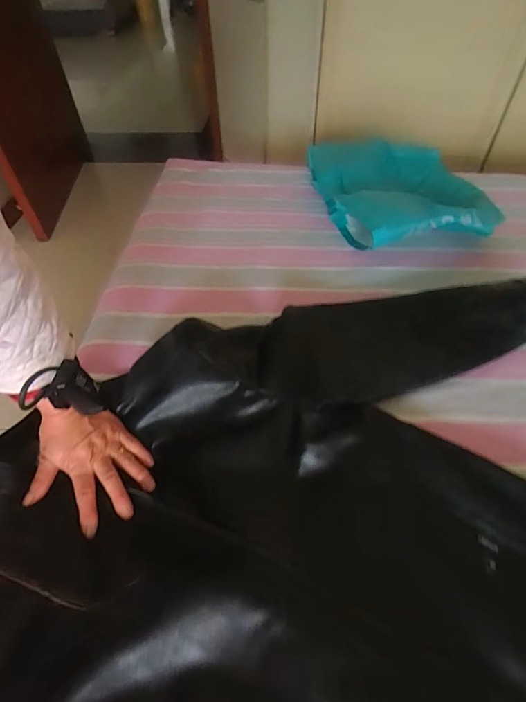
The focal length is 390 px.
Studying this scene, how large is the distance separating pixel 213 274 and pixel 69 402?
38.4cm

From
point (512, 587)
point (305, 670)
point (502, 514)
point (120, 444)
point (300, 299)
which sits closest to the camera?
point (305, 670)

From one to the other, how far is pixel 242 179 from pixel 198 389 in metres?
0.659

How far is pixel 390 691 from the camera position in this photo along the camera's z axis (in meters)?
0.313

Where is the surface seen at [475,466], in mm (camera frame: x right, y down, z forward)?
(246, 134, 446)

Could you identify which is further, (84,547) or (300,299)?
(300,299)

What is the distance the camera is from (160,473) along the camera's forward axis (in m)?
0.470

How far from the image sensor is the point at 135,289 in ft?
2.258

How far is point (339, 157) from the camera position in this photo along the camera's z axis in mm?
867

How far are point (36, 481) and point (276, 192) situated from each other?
773 millimetres

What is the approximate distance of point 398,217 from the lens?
2.455 ft

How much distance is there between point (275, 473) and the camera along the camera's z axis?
44.3 cm

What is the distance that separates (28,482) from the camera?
44.0 centimetres

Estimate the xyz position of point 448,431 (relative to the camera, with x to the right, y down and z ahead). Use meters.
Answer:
(0.240, 0.105, 0.501)

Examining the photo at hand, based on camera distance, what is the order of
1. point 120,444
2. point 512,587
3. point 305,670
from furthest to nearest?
point 120,444 > point 512,587 > point 305,670

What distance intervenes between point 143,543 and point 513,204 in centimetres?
98.7

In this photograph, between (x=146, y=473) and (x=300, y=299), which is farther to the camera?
(x=300, y=299)

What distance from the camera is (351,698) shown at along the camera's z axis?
310mm

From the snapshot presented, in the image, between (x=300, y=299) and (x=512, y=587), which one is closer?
(x=512, y=587)

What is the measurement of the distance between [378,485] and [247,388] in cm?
19.2

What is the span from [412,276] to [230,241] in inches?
14.13

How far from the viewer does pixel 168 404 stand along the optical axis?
19.63 inches

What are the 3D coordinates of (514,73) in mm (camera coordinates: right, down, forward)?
(810, -895, 1241)
